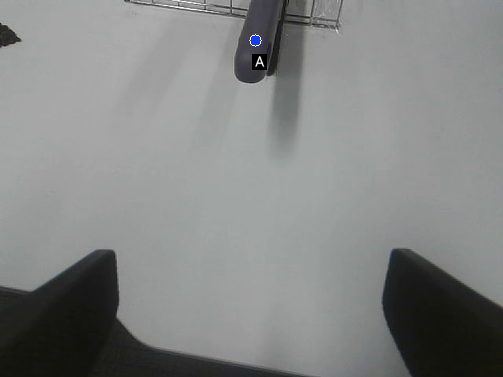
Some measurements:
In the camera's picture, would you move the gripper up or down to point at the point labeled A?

Up

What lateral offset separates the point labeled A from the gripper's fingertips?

Right: 0.3 inches

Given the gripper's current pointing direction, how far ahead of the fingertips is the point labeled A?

9.0 inches

